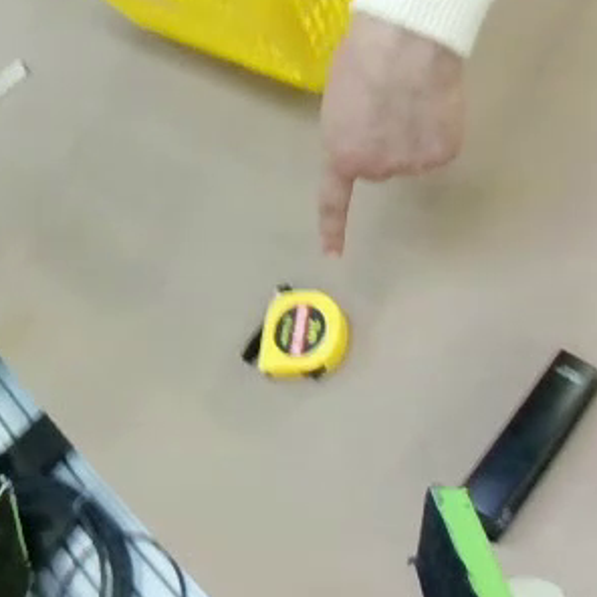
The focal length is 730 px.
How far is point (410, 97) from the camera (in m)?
0.38
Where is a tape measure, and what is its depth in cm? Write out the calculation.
Position in the image: (303, 335)
Edge pixels: (281, 376), (326, 294)
Apparent size = sqrt((326 - 281)^2 + (376 - 294)^2) = 94 px
Physical size: about 6.4 cm
Distance from the camera = focal length * physical size / apparent size = 730 * 6.4 / 94 = 49.7 cm
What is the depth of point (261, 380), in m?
0.52
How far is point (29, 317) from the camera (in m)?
0.66
